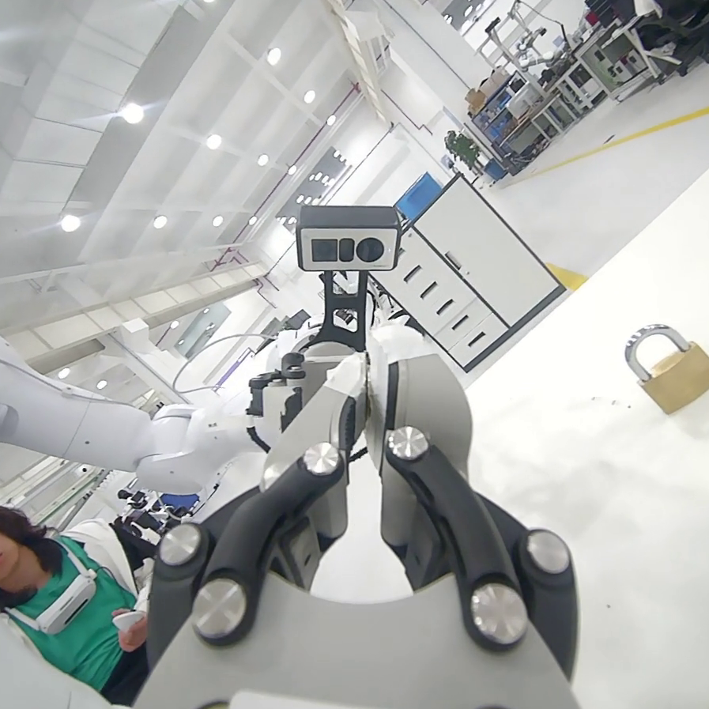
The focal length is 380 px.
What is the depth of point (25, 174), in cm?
286.0
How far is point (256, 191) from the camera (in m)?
5.746
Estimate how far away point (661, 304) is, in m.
0.352
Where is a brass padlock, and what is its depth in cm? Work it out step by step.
Position in the image: (688, 372)
Edges: (641, 387), (693, 343)
Apparent size = sqrt((693 - 641)**2 + (387 - 343)**2) = 68 px
True size ~ 4.5 cm
Distance from the camera = focal length * true size / apparent size = 380 * 4.5 / 68 = 25.1 cm
